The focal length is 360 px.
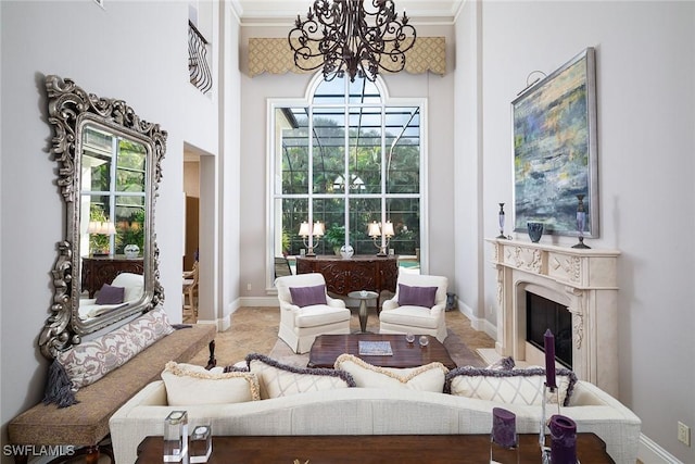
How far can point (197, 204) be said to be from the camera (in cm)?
764

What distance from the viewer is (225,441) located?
4.41 feet

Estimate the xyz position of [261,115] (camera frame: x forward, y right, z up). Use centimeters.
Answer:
(633, -153, 206)

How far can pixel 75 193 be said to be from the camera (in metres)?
2.36

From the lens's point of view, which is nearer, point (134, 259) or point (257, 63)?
point (134, 259)

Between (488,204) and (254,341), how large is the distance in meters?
3.58

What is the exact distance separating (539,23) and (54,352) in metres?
4.81

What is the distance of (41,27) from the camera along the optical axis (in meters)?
2.16

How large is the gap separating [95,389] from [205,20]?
4876 millimetres

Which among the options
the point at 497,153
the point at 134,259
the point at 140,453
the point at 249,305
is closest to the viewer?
the point at 140,453

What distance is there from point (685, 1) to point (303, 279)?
411 cm

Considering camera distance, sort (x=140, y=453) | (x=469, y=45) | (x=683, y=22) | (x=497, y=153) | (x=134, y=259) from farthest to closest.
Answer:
(x=469, y=45) > (x=497, y=153) > (x=134, y=259) > (x=683, y=22) > (x=140, y=453)

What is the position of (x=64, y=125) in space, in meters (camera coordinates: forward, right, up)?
(2.24, -1.77, 0.67)

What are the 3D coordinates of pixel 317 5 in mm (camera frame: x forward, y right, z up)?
(2729, -228, 1722)

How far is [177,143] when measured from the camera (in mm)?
3900

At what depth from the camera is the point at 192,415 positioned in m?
1.41

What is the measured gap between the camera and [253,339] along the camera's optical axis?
4.67m

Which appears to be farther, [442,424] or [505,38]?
[505,38]

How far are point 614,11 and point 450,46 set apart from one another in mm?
4043

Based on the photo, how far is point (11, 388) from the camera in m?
1.94

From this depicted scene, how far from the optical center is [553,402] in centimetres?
132

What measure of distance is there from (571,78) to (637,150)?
0.96 meters

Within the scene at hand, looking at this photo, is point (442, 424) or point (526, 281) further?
point (526, 281)
